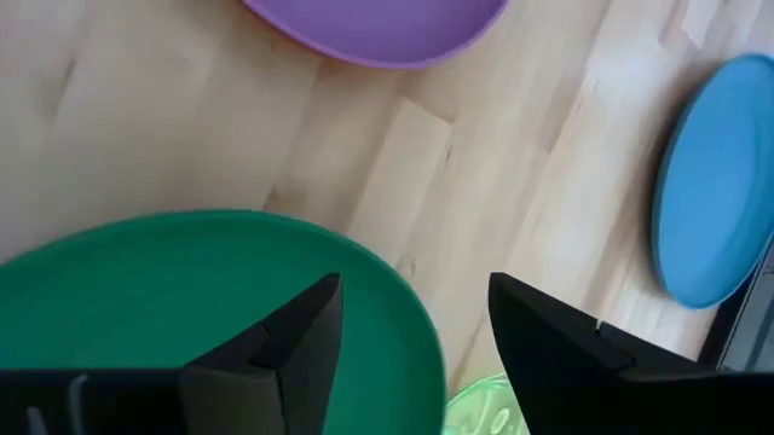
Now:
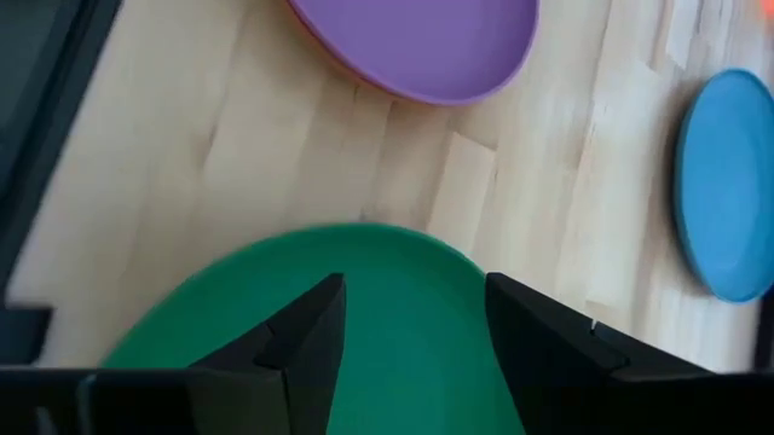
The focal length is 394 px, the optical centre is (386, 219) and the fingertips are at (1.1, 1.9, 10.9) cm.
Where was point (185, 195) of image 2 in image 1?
[27, 146]
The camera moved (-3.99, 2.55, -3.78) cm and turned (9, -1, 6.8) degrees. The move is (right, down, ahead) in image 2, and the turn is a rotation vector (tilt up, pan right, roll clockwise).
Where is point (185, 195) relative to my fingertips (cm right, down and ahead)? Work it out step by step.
Same point in image 1: (27, 146)
Lens distortion: small
Corrected for the turn = (27, 146) rotated by (-9, 1, -6.8) degrees = (40, 251)
Disparity in x = 40 − 185 = -145 px
Pixels from centre = 40 − 386 = -346 px
Depth = (focal length × move right − pixels from centre × move ahead) ÷ disparity = (394 × (-3.99) − (-346) × (-3.78)) ÷ (-145) = (-1572.06 − 1307.88) ÷ (-145) = -2879.94 ÷ (-145) = 19.9 cm
Right of the camera = (x − centre x) × depth ÷ focal length = (185 − 386) × 19.9 ÷ 394 = -10.2 cm
Down from the camera = (y − centre y) × depth ÷ focal length = (195 − 219) × 19.9 ÷ 394 = -1.2 cm
From the fingertips = (right, down, depth) − fingertips = (-10.2, -1.2, 19.9) − (1.1, 1.9, 10.9) = (-11.3, -3.1, 9.0) cm
Between the fingers? no
